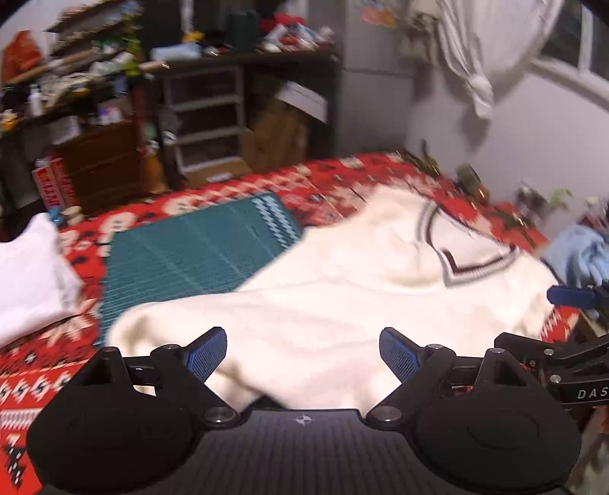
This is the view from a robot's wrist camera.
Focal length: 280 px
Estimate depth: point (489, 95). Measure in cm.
around 96.0 cm
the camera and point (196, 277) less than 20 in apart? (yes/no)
yes
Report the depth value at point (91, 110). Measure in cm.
around 109.1 cm
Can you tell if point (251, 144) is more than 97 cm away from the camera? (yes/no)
yes
